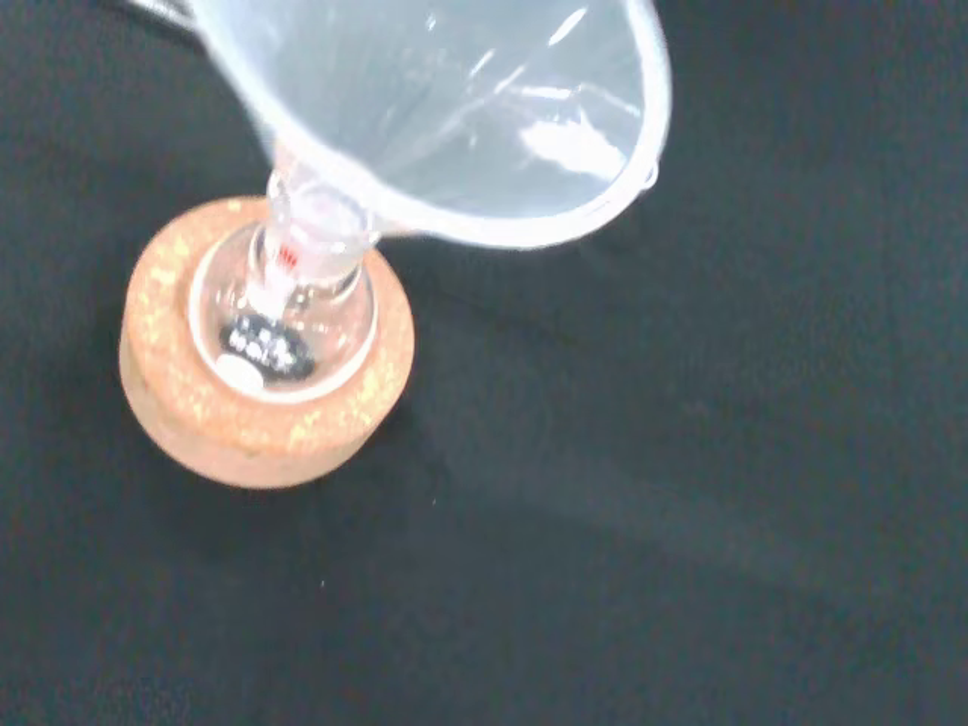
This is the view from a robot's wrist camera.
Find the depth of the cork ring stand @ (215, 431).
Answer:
roughly 9.3 inches
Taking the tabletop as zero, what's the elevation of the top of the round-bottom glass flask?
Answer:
roughly 4.1 inches
